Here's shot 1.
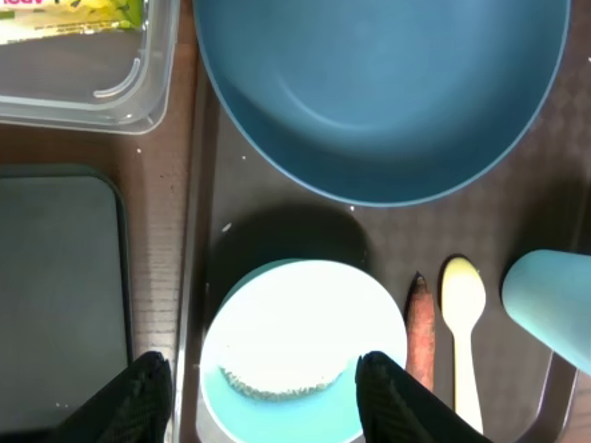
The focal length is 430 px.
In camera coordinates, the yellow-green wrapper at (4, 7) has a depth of 19.5 centimeters.
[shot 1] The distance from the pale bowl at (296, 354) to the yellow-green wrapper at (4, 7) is 25.1 centimeters.
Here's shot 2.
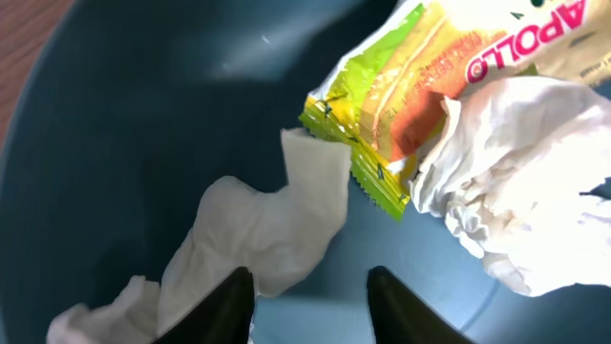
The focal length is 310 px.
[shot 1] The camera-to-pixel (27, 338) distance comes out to 24.3 centimeters.
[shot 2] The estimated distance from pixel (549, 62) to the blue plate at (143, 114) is 12.5 centimeters.
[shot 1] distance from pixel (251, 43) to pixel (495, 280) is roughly 23.6 centimeters
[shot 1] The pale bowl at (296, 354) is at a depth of 28.4 centimeters.
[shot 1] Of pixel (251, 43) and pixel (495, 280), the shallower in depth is pixel (251, 43).
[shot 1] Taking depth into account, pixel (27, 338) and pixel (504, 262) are 32.1 centimeters apart.
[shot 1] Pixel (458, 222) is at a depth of 30.7 centimeters.
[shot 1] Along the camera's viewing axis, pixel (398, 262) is 30.0 centimeters out.
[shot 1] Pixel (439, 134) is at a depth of 27.5 centimeters.
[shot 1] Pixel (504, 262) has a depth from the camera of 32.3 centimeters.
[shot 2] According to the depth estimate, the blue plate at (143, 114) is 10.4 centimeters from the camera.
